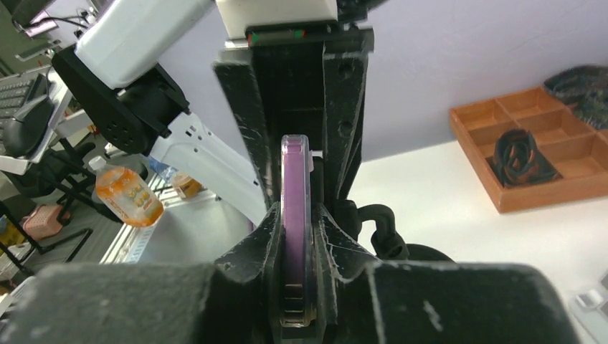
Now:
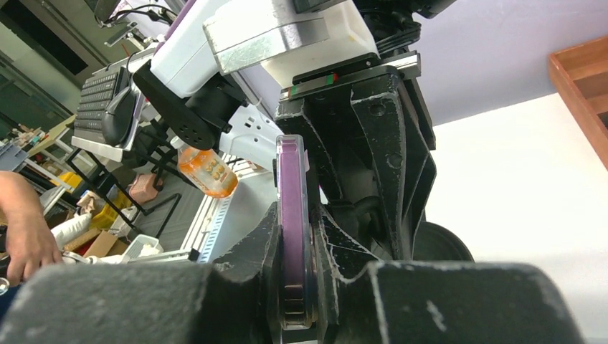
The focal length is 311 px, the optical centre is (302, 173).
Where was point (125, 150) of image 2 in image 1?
[31, 162]
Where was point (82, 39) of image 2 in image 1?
out of view
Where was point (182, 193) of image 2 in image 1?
[94, 228]
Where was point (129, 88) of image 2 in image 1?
[46, 96]
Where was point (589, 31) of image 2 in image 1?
[475, 94]
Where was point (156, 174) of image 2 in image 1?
[63, 206]
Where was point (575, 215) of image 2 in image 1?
[472, 241]
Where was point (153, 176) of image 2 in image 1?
[59, 208]
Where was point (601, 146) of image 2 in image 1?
[489, 184]
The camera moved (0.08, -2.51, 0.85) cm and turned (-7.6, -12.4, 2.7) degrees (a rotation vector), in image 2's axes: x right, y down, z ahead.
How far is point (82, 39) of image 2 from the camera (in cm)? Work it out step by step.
Same point in image 1: out of view, so can't triangulate
Depth by eye ≈ 433.5 cm
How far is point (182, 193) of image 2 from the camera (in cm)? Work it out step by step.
Same point in image 1: (94, 228)
Lens distortion: small
Without the rotation = (94, 228) rotated by (7.6, 12.4, -2.7) degrees = (184, 190)
Shift in y = 190 - 193 = -3 px, too small to triangulate
Depth by eye ≈ 265.9 cm
